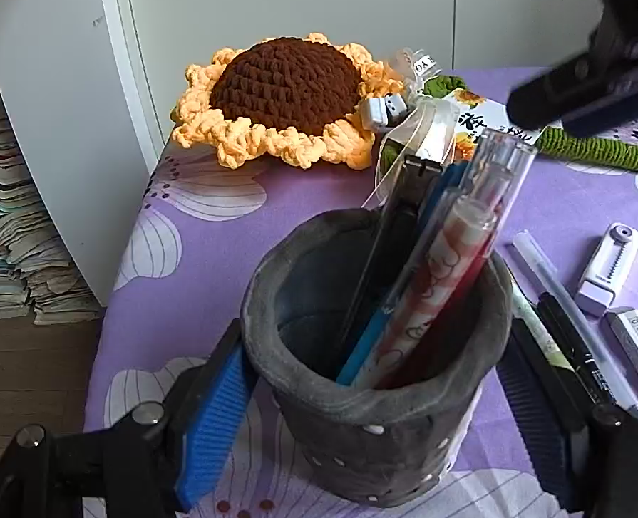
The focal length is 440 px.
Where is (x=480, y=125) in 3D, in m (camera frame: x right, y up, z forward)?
(0.123, 0.103, 0.311)

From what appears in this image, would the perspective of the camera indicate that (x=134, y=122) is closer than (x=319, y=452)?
No

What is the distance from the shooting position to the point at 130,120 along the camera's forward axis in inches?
24.18

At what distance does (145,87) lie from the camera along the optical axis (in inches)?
25.26

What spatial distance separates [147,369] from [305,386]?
15.4 cm

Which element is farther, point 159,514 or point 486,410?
point 486,410

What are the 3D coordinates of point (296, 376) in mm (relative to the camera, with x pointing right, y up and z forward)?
(-6, -27, 97)

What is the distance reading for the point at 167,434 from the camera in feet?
0.257

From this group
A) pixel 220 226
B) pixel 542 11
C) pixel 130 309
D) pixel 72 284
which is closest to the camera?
pixel 130 309

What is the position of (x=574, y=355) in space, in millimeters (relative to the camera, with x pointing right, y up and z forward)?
(120, -49, 181)

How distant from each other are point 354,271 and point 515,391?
0.061 metres

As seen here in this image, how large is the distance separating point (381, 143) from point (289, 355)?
0.227 metres

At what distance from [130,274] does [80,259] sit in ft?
2.022

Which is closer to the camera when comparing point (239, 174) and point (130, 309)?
point (130, 309)

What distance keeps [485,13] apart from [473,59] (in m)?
0.088

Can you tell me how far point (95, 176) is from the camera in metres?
0.668

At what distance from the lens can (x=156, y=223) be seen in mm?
312

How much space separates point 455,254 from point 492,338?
2.2 centimetres

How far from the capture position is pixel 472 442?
16.8cm

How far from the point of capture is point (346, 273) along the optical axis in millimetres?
135

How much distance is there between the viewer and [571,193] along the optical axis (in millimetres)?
285

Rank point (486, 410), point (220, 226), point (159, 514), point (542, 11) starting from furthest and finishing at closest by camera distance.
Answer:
1. point (542, 11)
2. point (220, 226)
3. point (486, 410)
4. point (159, 514)

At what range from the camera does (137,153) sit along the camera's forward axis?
2.140 ft
